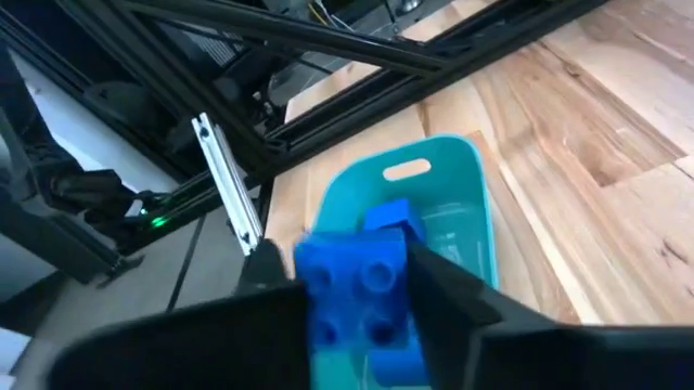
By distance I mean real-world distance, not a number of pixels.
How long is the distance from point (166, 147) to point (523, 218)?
184.0 centimetres

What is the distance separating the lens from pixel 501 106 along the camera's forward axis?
0.964 ft

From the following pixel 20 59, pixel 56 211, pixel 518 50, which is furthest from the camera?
pixel 20 59

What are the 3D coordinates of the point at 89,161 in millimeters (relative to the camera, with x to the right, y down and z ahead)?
(-1818, -235, 2396)

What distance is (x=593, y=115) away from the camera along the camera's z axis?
24.0 cm

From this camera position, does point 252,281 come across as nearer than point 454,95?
Yes

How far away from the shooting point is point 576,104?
25.4 centimetres

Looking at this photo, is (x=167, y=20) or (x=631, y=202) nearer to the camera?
(x=631, y=202)

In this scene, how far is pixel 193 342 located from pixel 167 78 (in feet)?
1.150

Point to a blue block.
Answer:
(358, 293)

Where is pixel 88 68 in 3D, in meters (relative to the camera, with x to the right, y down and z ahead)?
(-1.655, -0.795, 2.170)

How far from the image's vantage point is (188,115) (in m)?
0.362

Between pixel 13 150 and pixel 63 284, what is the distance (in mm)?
3540

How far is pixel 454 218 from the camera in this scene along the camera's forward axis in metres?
0.247

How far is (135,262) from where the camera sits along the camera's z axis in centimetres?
258.8

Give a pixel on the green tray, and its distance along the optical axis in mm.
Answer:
(455, 206), 251 mm

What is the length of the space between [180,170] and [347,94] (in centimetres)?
277.6

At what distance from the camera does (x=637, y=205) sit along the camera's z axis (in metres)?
0.189

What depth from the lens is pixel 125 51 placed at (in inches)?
12.40
